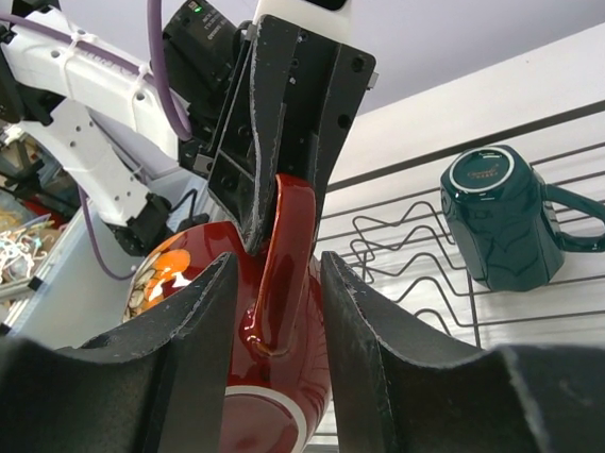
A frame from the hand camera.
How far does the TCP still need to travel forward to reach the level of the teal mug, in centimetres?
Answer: 10.8
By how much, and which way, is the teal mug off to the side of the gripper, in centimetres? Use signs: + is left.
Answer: -16.3
